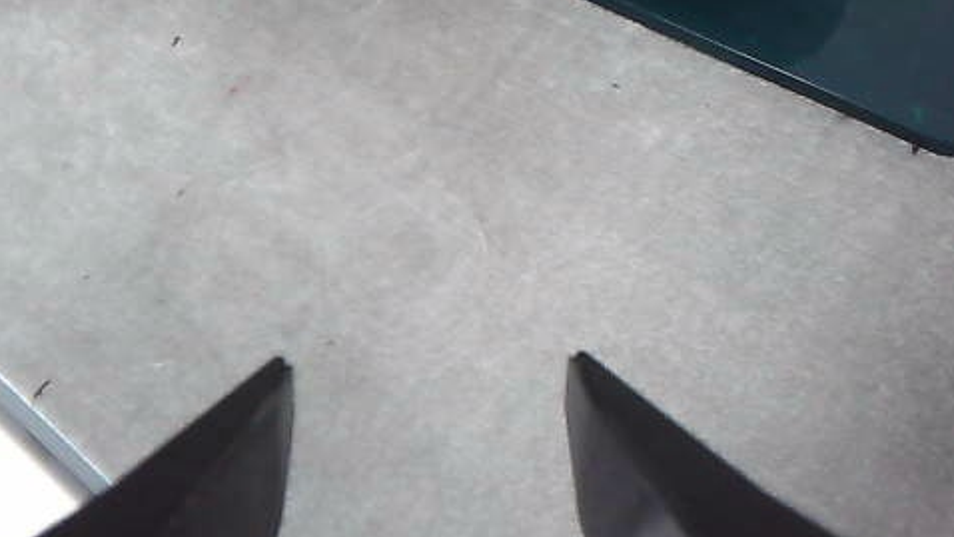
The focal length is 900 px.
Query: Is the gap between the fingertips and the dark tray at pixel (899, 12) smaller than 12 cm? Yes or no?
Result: No
